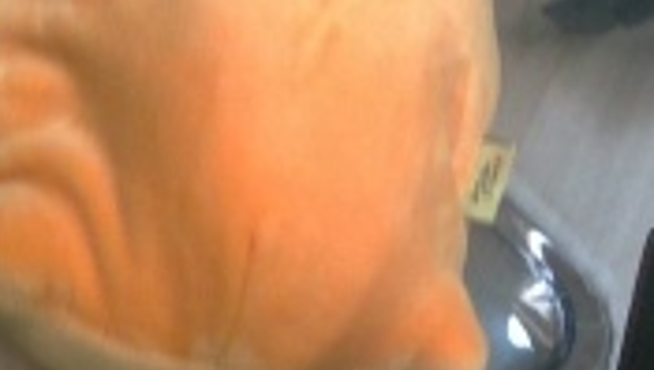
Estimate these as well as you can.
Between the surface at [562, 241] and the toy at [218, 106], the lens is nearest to the toy at [218, 106].
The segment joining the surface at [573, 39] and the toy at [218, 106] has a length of 17.5 cm.
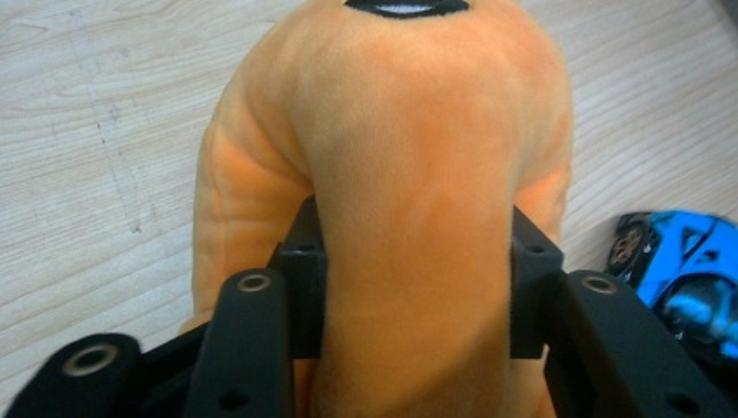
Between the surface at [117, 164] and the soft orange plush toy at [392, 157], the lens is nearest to the soft orange plush toy at [392, 157].
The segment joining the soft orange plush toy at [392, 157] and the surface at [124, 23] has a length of 22.8 cm.
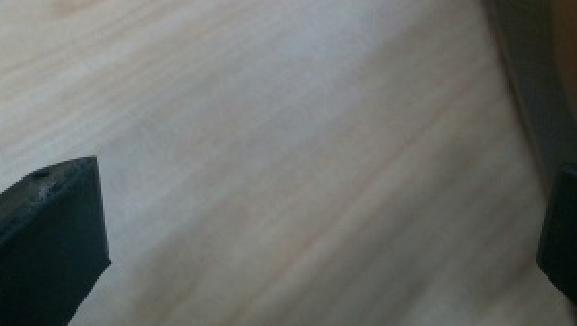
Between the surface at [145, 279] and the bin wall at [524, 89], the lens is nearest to the surface at [145, 279].
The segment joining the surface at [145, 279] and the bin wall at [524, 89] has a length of 12.8 cm.
